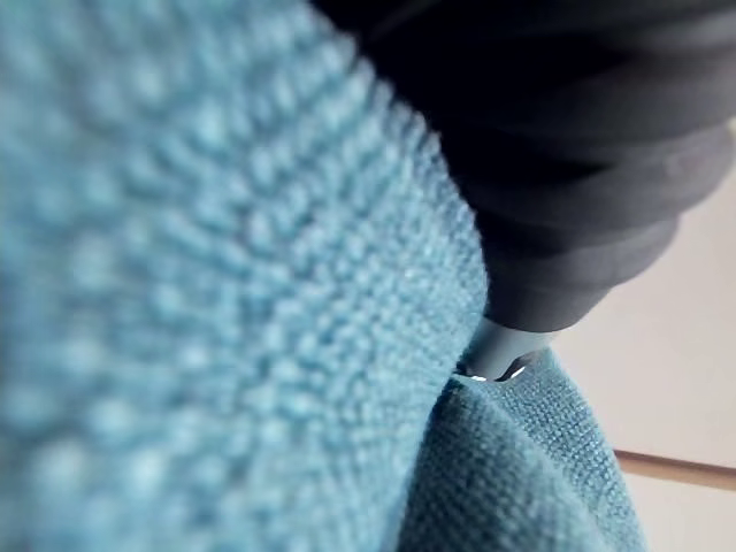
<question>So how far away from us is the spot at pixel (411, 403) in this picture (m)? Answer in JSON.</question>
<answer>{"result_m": 0.056}</answer>
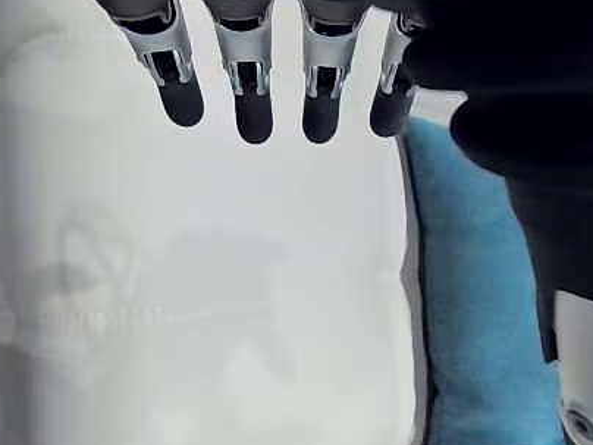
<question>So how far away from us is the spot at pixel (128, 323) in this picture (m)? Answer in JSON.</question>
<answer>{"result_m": 0.299}</answer>
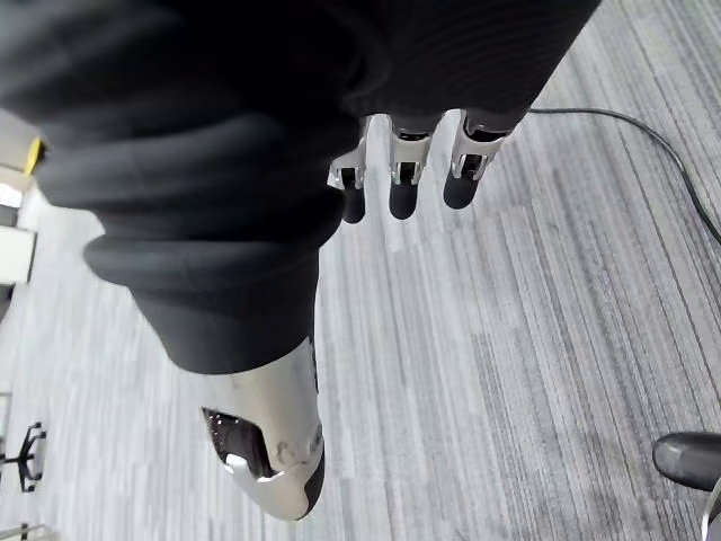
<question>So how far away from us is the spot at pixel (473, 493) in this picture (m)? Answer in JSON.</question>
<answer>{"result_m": 0.544}</answer>
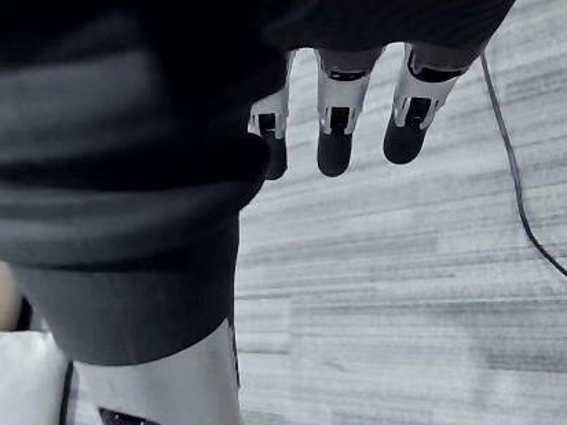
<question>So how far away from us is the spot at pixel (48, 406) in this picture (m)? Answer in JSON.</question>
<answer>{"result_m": 0.963}</answer>
